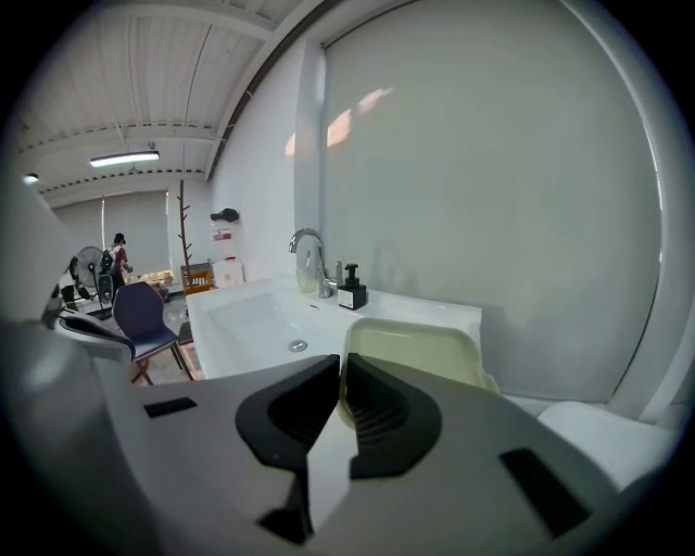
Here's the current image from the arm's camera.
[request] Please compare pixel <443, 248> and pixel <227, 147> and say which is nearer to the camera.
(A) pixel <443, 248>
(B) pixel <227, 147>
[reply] A
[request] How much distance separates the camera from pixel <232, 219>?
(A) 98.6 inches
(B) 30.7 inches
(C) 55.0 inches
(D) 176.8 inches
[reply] C
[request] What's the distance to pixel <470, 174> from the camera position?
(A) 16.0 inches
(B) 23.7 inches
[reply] A
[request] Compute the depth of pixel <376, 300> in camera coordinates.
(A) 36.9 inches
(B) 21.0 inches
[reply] B
